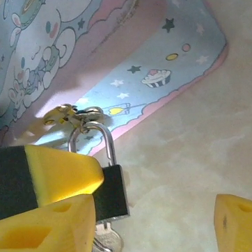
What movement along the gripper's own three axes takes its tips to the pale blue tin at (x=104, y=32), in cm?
2.1 to the left, 4.9 up, 5.1 forward

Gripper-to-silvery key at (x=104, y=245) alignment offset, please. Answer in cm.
3.7 to the left, 11.1 down

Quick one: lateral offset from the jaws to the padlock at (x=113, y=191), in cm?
2.2 to the left

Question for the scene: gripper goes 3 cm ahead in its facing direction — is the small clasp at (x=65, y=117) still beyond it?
yes

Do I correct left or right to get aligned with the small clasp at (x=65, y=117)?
left

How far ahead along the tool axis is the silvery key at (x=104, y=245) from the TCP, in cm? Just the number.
6.9

